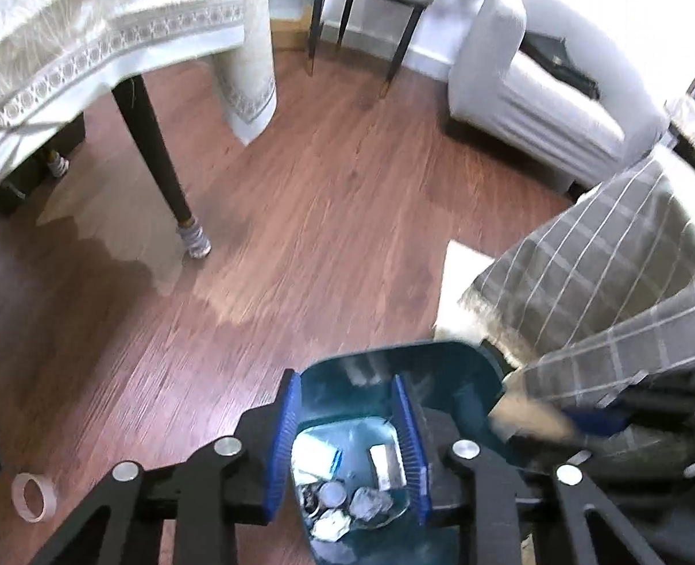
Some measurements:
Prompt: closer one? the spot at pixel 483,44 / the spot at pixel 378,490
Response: spot at pixel 378,490

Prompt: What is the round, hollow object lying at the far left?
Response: A roll of tape

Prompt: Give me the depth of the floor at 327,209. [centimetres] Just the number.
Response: 80.0

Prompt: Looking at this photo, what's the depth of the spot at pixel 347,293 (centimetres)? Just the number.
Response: 68.7

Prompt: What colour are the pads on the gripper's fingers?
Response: The gripper's finger pads are blue.

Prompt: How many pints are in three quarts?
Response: There are six pints in three quarts.

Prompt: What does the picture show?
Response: A robot gripper is held over a dark bin with some rubbish in it, in a room with a wooden floor, a cloth-covered table and a pale armchair.

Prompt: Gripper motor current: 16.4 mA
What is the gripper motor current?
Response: The gripper motor current is 16.4 mA.

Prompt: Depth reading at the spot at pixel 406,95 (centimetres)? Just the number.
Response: 124.1

